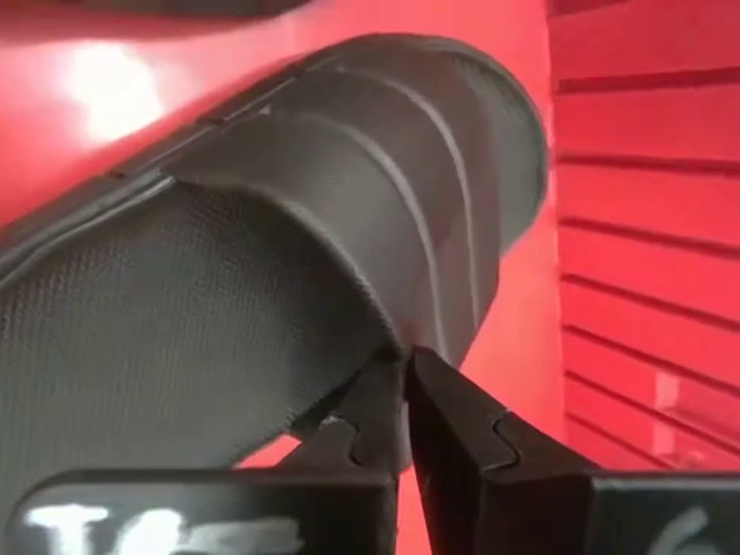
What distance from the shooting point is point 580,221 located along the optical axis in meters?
0.250

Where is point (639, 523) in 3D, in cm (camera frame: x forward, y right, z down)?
(3.6, 1.9, 1.8)

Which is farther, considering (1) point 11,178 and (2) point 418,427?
(1) point 11,178

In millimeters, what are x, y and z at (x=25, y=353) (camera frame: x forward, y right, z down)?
(103, -73, 16)

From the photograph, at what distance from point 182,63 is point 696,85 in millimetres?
180

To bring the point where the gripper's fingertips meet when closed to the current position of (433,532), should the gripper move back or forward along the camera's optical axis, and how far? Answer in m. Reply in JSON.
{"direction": "back", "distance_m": 0.027}

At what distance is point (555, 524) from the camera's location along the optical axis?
0.043 meters

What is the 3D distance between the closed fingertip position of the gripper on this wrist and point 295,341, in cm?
4.0

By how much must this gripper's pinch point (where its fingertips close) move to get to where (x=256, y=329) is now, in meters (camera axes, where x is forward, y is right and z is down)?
(0.023, -0.038, -0.005)

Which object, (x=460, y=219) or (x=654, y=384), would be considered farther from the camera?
(x=654, y=384)

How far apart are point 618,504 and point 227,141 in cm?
11.0

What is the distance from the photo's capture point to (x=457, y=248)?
5.31 inches

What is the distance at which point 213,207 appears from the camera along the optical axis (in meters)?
0.119

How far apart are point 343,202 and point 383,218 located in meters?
0.010

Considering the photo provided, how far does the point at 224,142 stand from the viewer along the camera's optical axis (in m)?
0.119

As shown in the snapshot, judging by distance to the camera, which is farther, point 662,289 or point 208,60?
point 662,289

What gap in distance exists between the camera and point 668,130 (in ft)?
0.655

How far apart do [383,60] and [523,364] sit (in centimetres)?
19.9

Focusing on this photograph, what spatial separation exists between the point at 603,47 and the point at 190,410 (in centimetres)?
20.7

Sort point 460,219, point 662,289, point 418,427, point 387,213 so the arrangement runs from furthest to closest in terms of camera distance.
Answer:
1. point 662,289
2. point 460,219
3. point 387,213
4. point 418,427

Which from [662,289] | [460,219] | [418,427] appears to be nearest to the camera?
[418,427]

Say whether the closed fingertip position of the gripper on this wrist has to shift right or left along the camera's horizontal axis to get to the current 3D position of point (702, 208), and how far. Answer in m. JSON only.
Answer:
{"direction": "right", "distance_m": 0.125}

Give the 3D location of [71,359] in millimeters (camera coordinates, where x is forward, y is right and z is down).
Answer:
(110, -67, 19)

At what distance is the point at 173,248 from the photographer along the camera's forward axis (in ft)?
0.384

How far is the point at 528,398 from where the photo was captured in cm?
29.4

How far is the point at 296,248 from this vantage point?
0.131 metres
